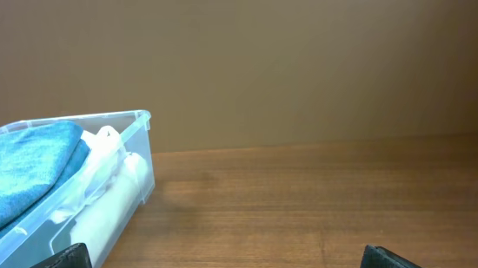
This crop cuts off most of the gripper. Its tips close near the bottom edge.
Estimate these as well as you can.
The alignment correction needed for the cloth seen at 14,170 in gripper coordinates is 26.3 cm to the left and 8.4 cm down.
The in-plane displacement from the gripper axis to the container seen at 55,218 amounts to 17.3 cm to the left and 9.7 cm down.
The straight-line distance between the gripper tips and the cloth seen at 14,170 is 35.5 cm.
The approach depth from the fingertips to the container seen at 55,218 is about 14.8 cm.
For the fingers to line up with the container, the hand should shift 17.3 cm to the left.
